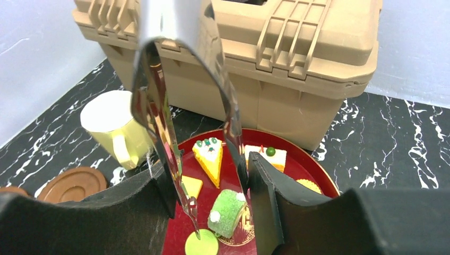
**Question:** right shift needed to reach the yellow mug near (x=108, y=122)? Answer yes or no.
**Answer:** No

**Question:** tool tip to the cake slice near (x=207, y=149), distance please
Tell me briefly.
**Answer:** Distance from the claw tips to the cake slice near (x=207, y=149) is estimated at 8 inches.

**Question:** What distance along the pointing axis separates the jaws from the yellow mug near (x=108, y=122)? Tell me briefly.
**Answer:** To be level with the yellow mug near (x=108, y=122), the gripper must still advance 5 inches.

